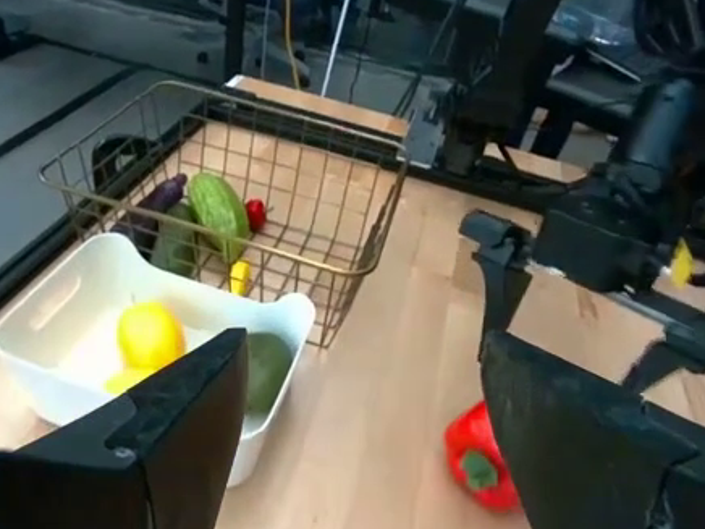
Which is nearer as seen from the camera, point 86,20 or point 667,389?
point 667,389

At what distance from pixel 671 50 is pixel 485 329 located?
7.80 inches

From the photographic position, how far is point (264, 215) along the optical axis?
580 millimetres

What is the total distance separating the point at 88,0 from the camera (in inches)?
130.31

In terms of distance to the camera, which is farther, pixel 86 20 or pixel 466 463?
pixel 86 20

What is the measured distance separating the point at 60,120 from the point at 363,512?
2.355 metres

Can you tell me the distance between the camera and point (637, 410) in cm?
7.4

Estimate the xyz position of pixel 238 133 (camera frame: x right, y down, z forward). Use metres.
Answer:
(-0.164, -0.188, 0.738)

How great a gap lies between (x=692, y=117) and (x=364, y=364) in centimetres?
30.0

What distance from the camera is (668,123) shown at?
0.309m

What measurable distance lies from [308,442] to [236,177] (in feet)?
1.217

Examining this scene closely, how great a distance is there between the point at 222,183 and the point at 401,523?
37.5cm

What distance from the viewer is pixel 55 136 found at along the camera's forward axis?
2.085 meters

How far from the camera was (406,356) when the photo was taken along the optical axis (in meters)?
0.491

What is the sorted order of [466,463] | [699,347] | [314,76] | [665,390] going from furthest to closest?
[314,76] > [665,390] > [466,463] > [699,347]

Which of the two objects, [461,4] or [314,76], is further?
[314,76]

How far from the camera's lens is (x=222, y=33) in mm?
3235

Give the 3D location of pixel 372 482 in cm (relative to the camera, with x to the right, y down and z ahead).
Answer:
(1.4, 16.2, 39.2)

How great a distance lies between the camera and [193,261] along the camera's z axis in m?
0.512

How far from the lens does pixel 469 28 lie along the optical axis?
100.7 centimetres

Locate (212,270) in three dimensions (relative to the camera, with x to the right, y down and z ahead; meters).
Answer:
(-0.143, 0.007, 0.524)

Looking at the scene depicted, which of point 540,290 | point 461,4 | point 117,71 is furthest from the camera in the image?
point 117,71

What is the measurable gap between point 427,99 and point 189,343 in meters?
0.580
